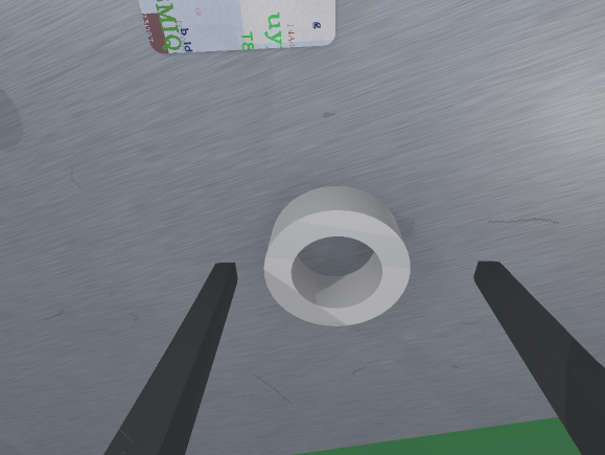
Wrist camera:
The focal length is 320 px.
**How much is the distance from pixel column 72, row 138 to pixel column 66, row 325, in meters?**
0.099

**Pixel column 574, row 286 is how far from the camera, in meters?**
0.133

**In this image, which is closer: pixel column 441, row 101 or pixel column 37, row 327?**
pixel column 441, row 101

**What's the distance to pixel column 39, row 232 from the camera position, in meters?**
0.135

